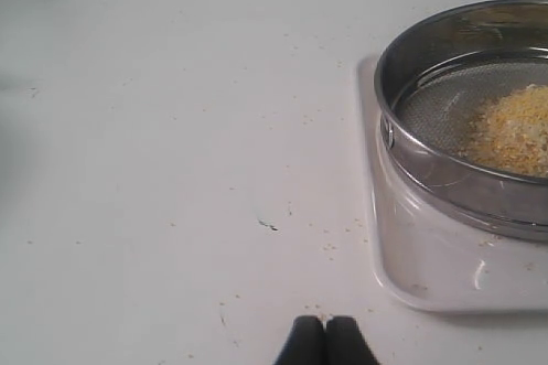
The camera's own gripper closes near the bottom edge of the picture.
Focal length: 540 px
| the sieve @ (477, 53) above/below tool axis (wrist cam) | Up by 4 centimeters |
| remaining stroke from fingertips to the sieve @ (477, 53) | 34 centimeters |
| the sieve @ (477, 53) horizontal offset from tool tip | Right by 12 centimeters |
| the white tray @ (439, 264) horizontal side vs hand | Right |
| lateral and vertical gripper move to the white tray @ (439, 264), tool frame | Right by 7 centimeters, down by 6 centimeters |
